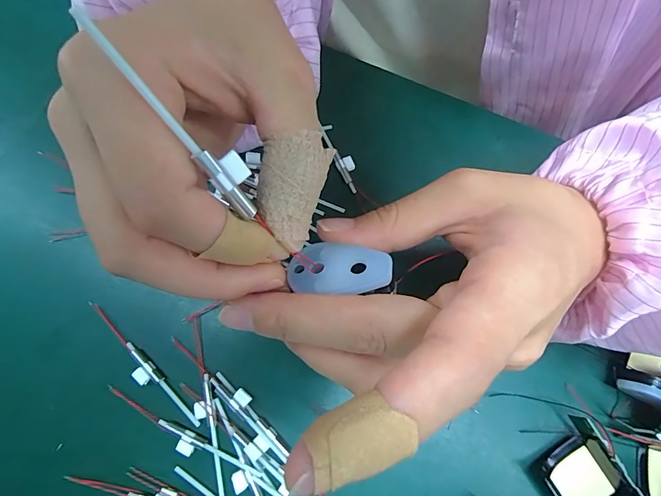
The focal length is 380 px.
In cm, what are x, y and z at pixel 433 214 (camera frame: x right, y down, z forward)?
(3.6, -1.2, 13.3)

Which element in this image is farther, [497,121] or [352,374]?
[497,121]

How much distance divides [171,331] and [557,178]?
0.206 meters

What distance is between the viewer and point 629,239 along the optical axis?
5.13 inches

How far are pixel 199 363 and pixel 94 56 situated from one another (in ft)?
0.527

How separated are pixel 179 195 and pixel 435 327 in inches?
2.77

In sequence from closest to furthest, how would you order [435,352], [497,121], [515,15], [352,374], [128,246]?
[435,352]
[128,246]
[352,374]
[515,15]
[497,121]

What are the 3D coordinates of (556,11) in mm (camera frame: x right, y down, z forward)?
(107, -112, 180)

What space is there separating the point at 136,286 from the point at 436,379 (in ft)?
0.655

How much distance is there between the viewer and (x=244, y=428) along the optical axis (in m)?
0.201

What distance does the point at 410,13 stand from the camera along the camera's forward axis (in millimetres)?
235

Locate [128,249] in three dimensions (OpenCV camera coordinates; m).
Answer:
(-0.055, 0.000, 0.104)

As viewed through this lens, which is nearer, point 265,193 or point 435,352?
point 435,352

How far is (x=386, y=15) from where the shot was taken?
24.0 centimetres

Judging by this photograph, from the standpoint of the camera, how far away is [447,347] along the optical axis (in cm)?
8.3

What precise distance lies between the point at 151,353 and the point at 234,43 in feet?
0.555

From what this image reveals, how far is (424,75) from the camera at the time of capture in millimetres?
290

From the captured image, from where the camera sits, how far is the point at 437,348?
0.083 m

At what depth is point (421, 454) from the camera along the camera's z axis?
20.1 centimetres

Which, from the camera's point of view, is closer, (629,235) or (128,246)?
(128,246)

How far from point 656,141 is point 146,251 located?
0.175 metres

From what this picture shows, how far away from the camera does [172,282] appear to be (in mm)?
110

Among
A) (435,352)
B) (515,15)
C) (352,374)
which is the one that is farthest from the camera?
(515,15)
